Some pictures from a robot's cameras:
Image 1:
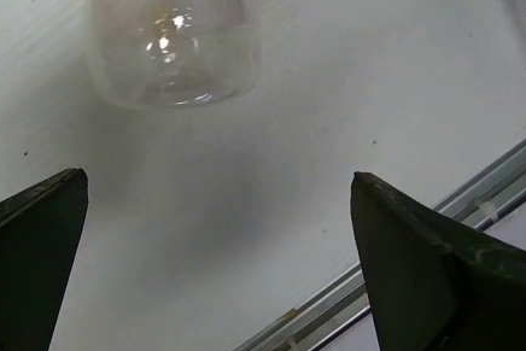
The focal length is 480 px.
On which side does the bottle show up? left
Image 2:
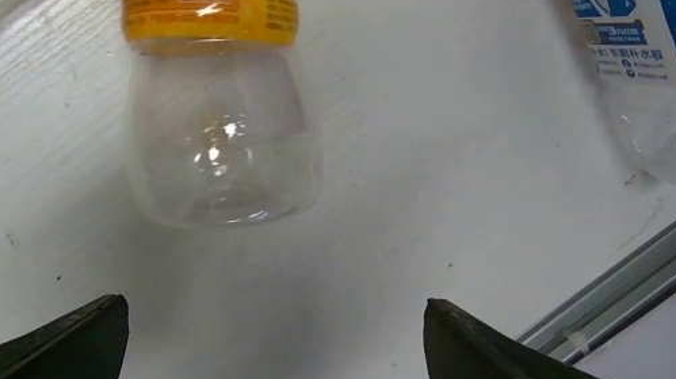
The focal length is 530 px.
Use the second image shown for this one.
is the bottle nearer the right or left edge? left
